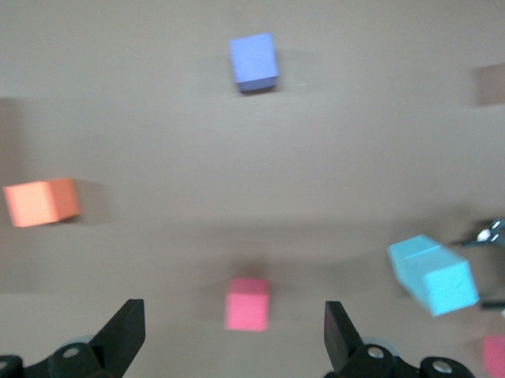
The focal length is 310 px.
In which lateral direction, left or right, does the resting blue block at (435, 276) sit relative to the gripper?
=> right
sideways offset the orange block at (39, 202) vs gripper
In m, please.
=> 0.310 m to the left
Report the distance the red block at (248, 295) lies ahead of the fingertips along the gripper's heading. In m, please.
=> 0.291 m
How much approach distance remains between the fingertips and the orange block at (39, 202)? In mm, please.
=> 289 mm
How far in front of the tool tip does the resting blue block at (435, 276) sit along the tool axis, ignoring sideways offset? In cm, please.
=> 22.9 cm
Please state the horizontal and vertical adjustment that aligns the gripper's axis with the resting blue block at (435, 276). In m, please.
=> 0.247 m to the right, 0.068 m down
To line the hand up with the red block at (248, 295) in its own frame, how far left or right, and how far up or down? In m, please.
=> 0.001 m to the left, 0.121 m down
